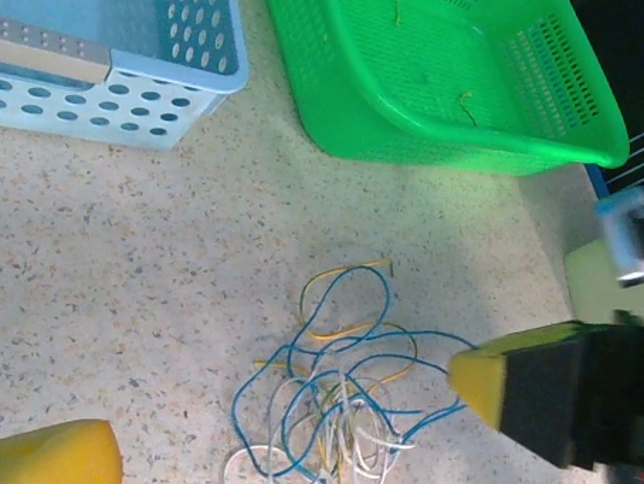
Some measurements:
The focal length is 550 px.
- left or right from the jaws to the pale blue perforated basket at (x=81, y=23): left
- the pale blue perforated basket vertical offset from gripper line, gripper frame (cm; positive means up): 4.6
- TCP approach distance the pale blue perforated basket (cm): 26.8
